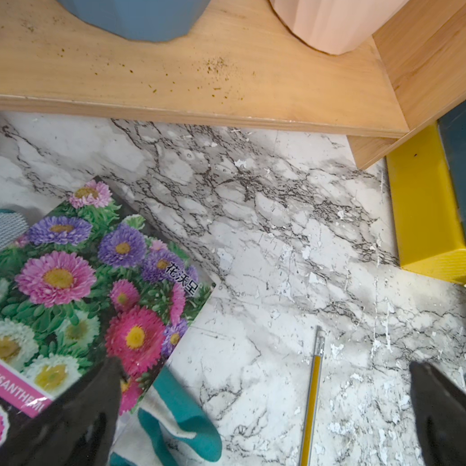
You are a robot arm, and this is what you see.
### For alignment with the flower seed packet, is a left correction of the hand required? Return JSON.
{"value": true}

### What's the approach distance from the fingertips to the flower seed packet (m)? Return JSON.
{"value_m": 0.078}

